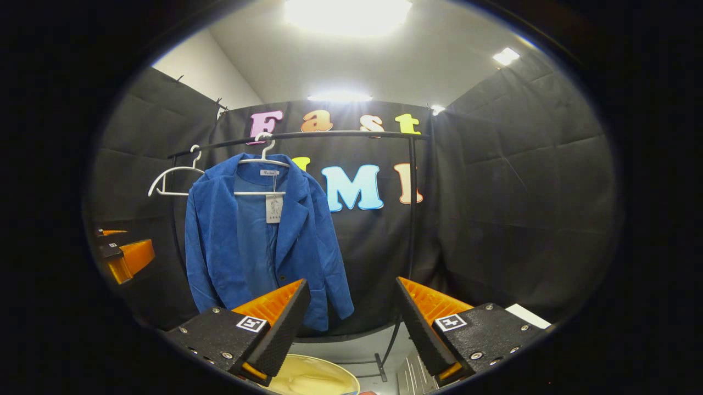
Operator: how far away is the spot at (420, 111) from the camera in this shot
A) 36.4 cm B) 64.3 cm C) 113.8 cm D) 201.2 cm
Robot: C)
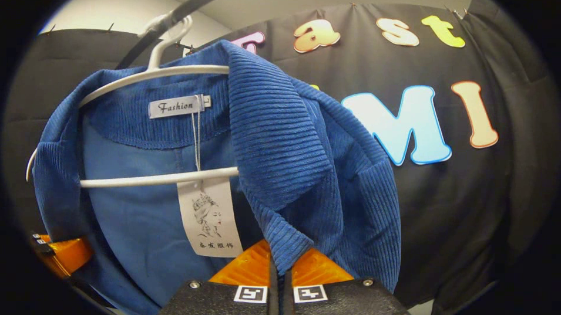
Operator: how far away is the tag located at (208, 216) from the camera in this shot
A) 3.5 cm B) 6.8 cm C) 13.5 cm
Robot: C)
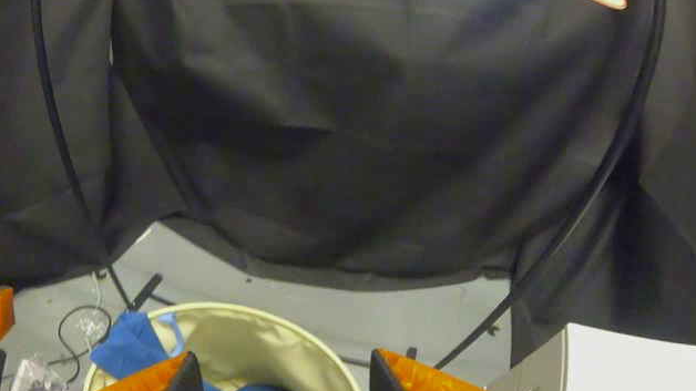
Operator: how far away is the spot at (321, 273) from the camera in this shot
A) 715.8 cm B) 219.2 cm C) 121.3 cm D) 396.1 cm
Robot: C)
